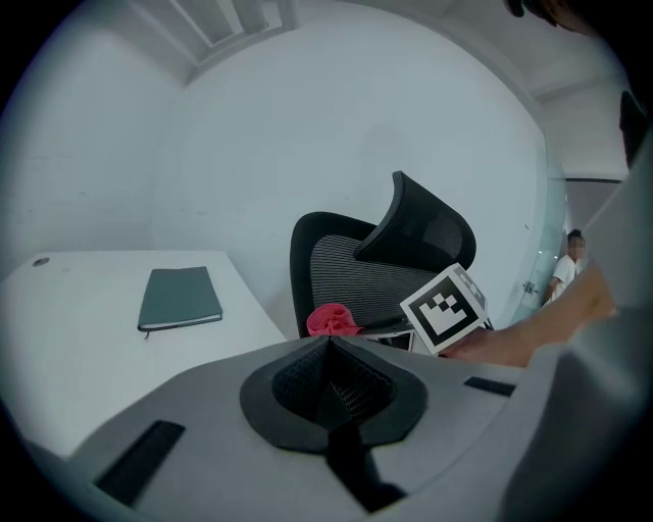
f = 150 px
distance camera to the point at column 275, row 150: 51cm
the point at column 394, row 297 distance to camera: 32cm
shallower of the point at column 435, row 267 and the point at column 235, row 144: the point at column 435, row 267
